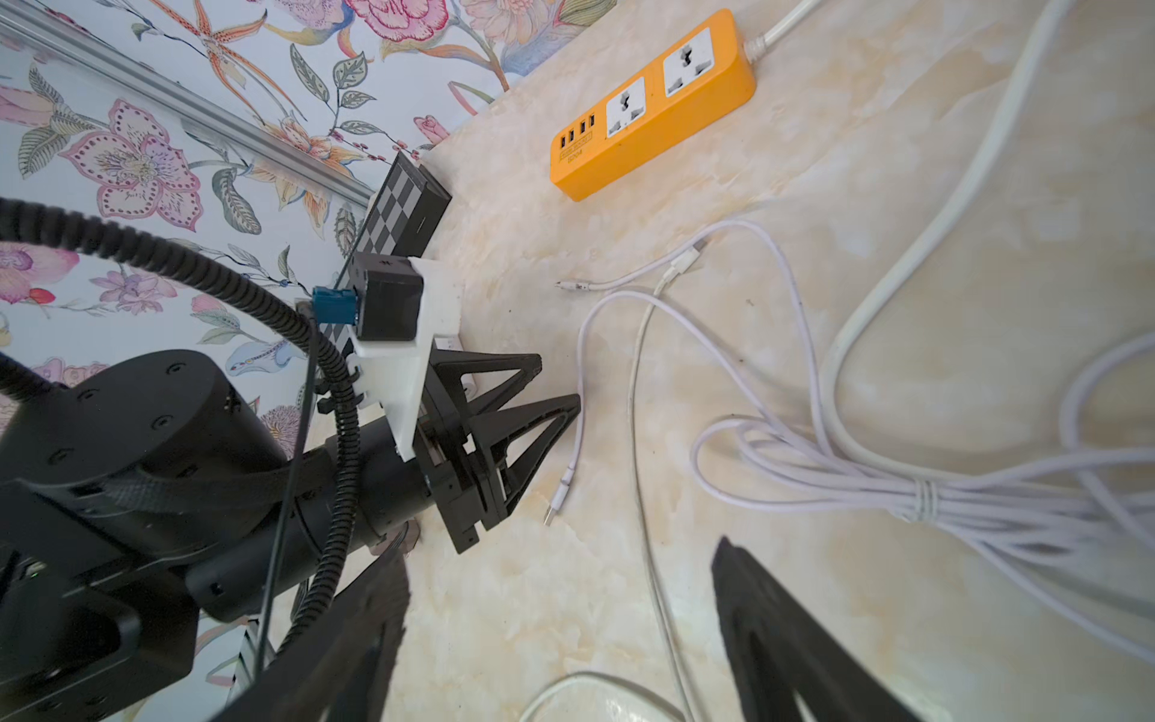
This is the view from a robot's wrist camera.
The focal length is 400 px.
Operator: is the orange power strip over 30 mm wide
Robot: Yes
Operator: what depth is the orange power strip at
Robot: Roughly 260 mm
